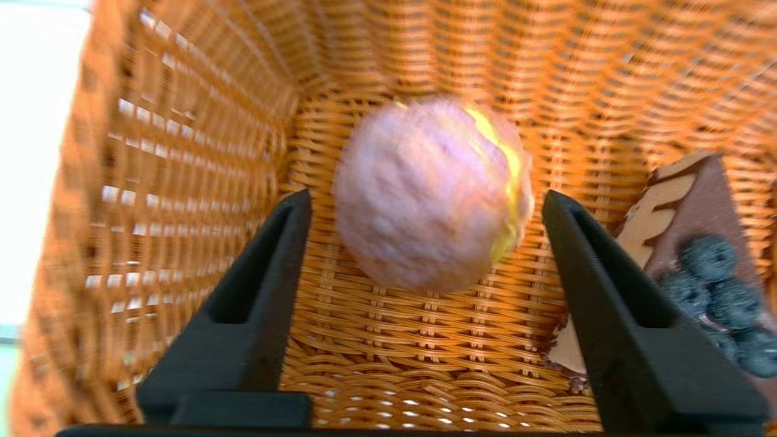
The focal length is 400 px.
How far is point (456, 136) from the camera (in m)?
0.129
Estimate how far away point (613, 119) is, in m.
0.179
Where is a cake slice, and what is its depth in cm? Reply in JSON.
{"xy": [698, 266], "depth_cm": 13.2}
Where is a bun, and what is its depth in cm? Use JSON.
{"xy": [431, 193], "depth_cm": 12.5}
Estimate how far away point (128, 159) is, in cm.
11.9
